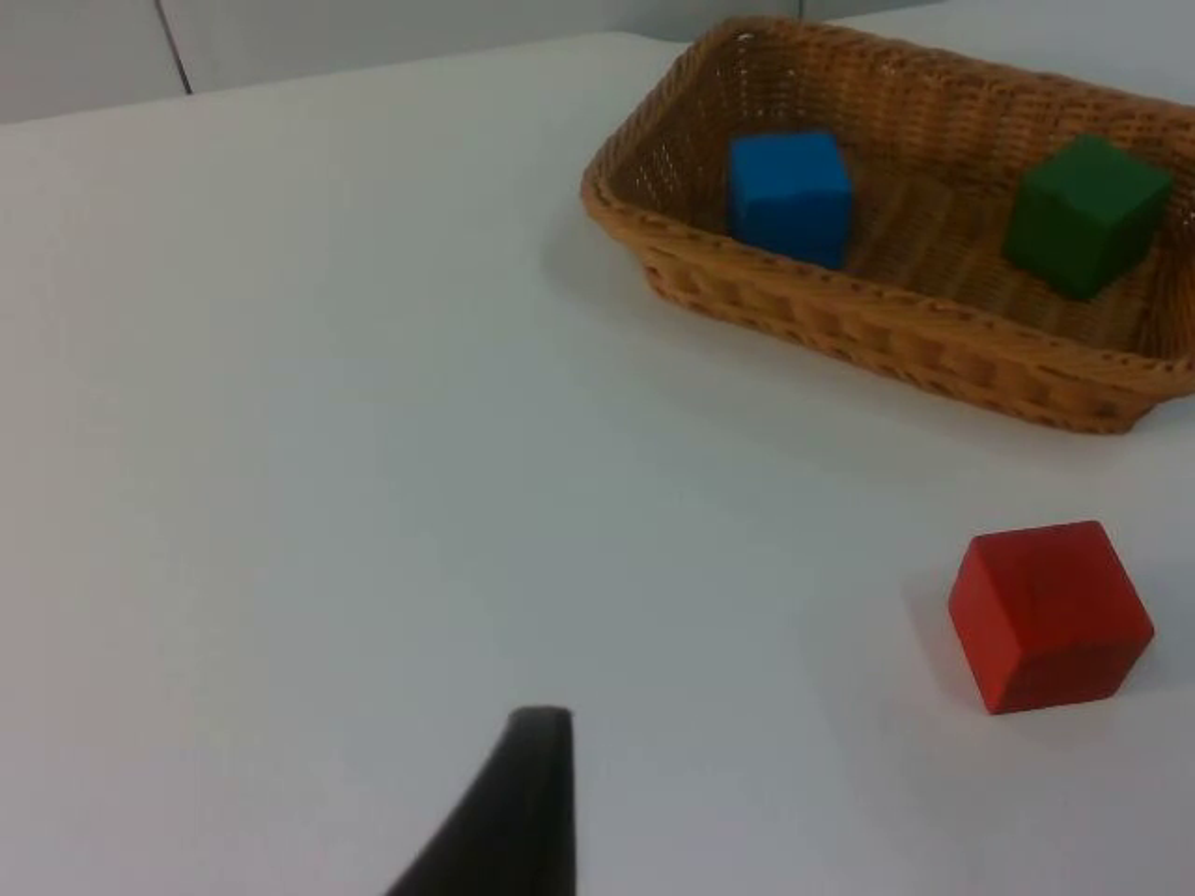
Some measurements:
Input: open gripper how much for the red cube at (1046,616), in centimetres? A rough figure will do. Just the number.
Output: 7
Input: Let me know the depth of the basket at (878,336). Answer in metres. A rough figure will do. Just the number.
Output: 0.51
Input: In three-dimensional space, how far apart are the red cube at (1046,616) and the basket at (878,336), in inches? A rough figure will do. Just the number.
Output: 6
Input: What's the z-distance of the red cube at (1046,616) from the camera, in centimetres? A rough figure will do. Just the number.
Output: 40
